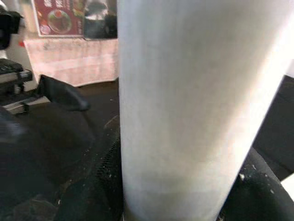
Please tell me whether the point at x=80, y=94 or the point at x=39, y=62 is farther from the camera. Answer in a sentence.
Of the point at x=80, y=94 and the point at x=39, y=62, the one farther from the camera is the point at x=39, y=62.
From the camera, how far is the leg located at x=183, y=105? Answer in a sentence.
Along the camera's viewing axis, the leg located at x=183, y=105 is 4.7 cm out.
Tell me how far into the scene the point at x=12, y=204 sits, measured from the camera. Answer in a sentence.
From where the picture was taken, the point at x=12, y=204 is about 20.5 cm away.
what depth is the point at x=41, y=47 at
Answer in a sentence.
Looking through the camera, the point at x=41, y=47 is about 63.8 cm away.
